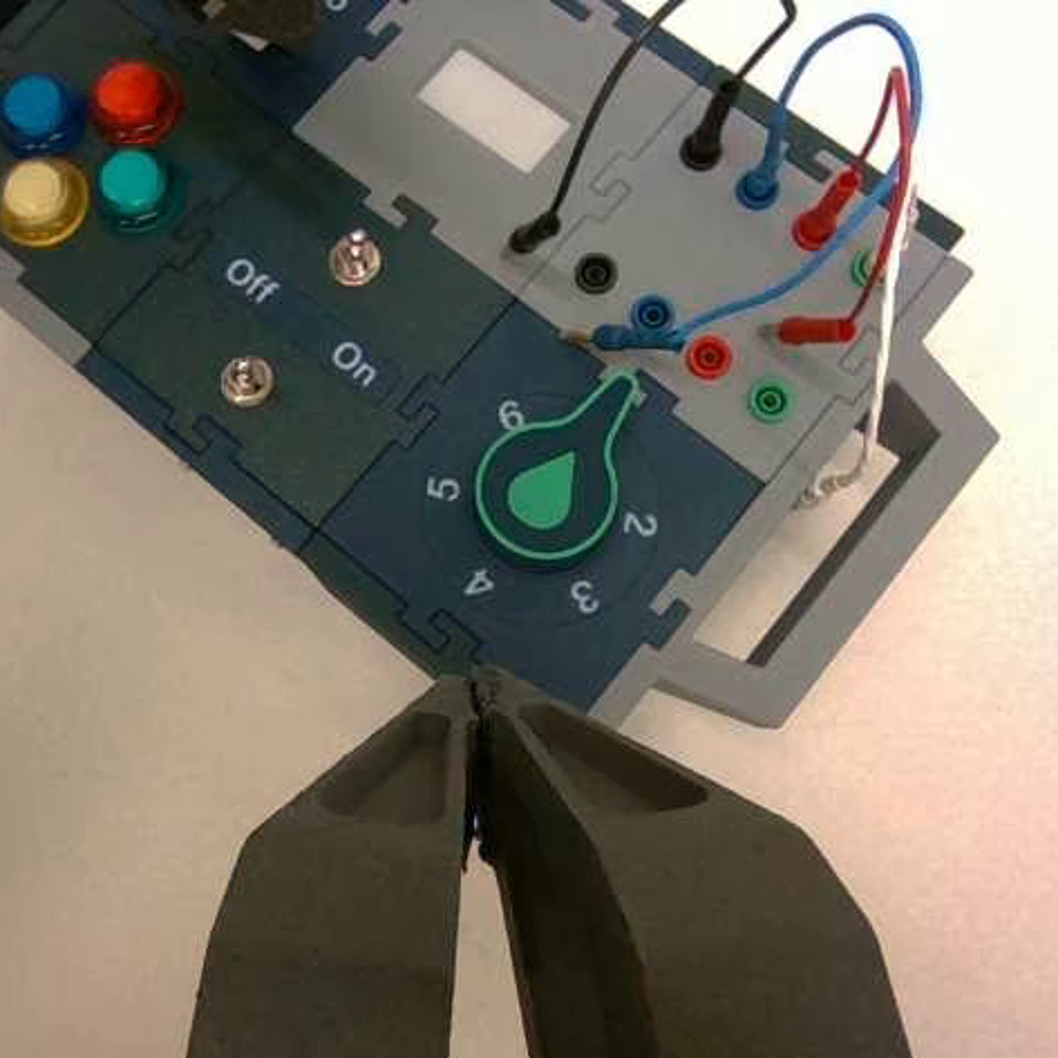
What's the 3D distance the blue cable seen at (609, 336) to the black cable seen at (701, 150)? My estimate is 7.4 cm.
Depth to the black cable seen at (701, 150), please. The camera is 30.7 cm from the black cable seen at (701, 150).
